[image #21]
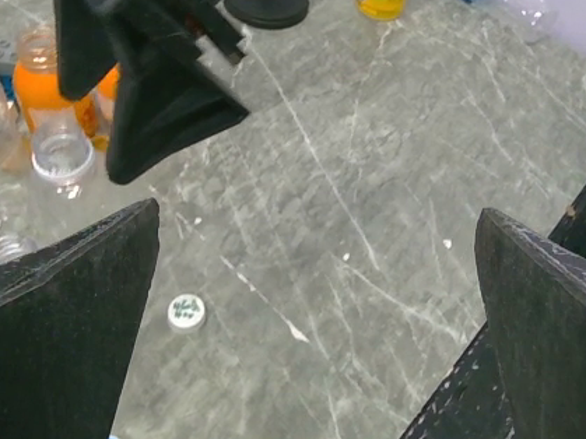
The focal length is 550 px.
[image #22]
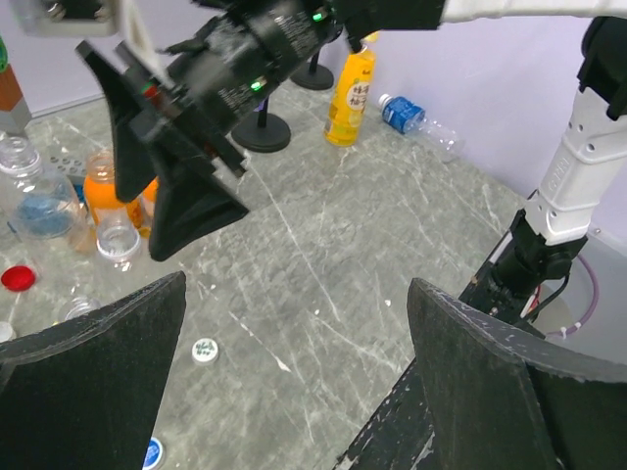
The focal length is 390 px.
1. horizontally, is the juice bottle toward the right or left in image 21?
left
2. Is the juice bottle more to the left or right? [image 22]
left
